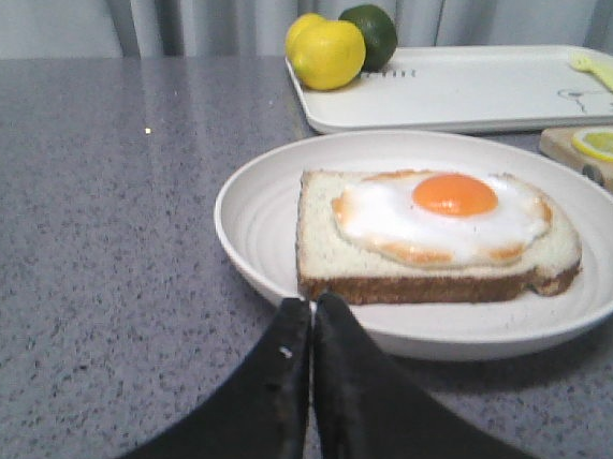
How far away does the point at column 243, row 411 sit from the point where this was shot? A rough figure will do. Answer: Depth: 3 in.
whats closer to the camera the point at column 34, row 153 or the point at column 339, row 233 Answer: Closer: the point at column 339, row 233
How far back from the lens is the point at column 408, row 52? A rough figure will do. Answer: I'd say 25 in.
what is distance of the point at column 34, row 260 to the camera
A rough figure will do. Answer: I'd say 11 in.
How far is the point at column 97, row 286 from where the picture was taken? A rough figure will do. Answer: Around 10 in.
Say the depth of the point at column 498, row 308. A rough figure will do. Answer: Close to 9 in.
